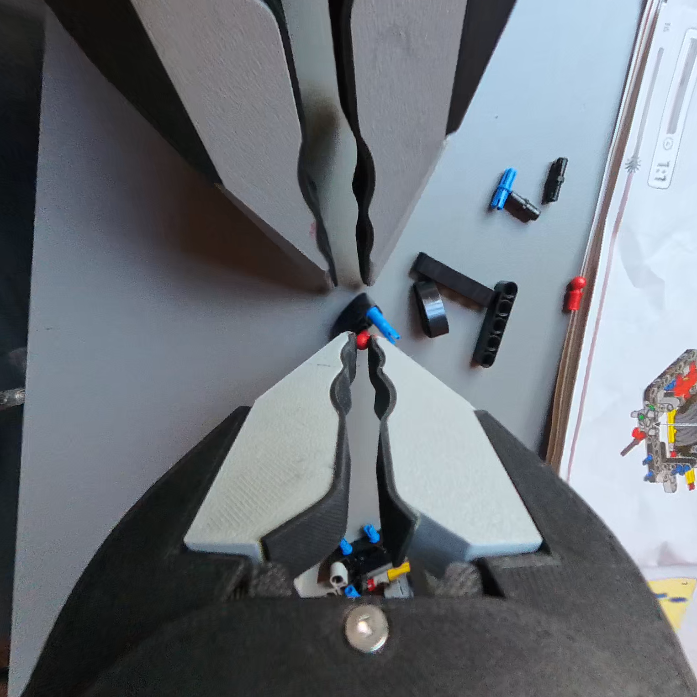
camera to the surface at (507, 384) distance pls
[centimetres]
17.7 cm
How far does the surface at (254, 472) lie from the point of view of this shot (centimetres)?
7.7 cm
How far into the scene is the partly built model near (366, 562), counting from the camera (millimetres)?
184 mm
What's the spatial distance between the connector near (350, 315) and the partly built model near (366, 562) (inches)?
5.1 in
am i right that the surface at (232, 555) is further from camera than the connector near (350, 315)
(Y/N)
N
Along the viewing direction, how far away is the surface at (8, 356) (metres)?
0.284 m
